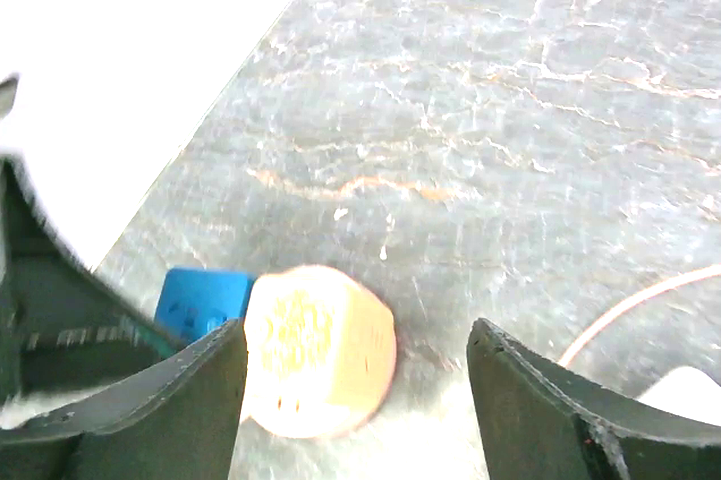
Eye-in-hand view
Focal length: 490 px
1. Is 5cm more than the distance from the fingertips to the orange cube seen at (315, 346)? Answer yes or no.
No.
